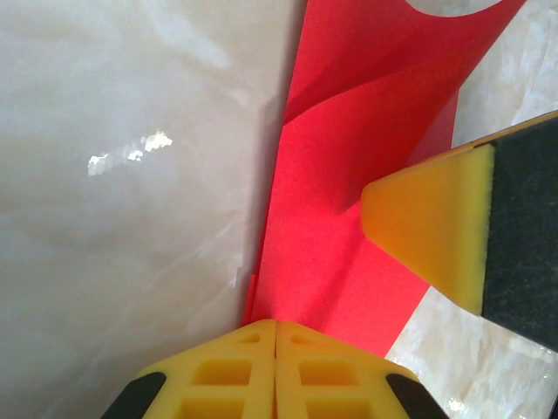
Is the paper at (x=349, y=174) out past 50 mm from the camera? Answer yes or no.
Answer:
yes
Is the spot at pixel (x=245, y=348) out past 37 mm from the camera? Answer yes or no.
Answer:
yes
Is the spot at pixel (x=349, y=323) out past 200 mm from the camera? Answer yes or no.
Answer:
no
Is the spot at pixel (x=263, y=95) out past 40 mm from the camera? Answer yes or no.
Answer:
yes
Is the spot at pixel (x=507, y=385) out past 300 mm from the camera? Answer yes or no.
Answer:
no
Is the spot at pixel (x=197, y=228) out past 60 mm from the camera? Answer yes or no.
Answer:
yes
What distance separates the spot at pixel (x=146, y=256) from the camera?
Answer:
approx. 72 mm
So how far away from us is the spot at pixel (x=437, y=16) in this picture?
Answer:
approx. 126 mm
